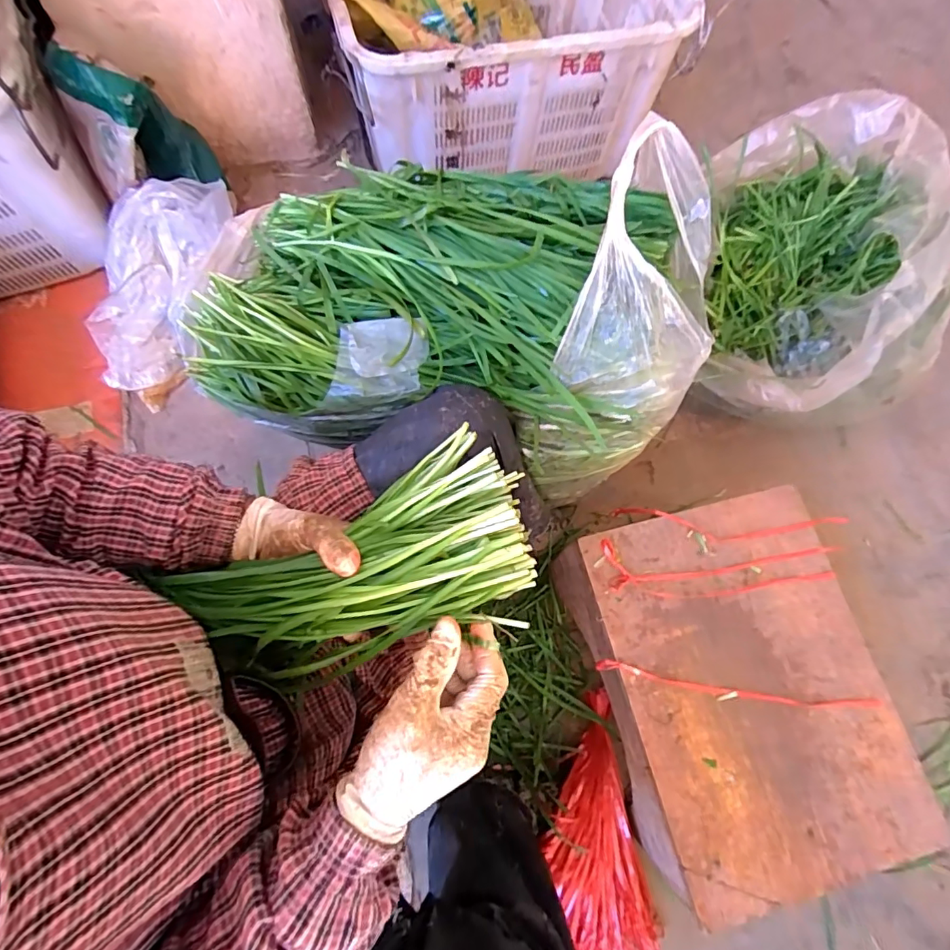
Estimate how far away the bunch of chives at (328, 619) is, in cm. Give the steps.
Edges: (204, 630), (523, 476)
Real size ≈ 29.1 cm
Apparent size = sqrt((523 - 204)^2 + (630 - 476)^2) = 354 px
Focal length ≈ 500 px
Depth = focal length * real size / apparent size = 500 * 29.1 / 354 = 41.1 cm
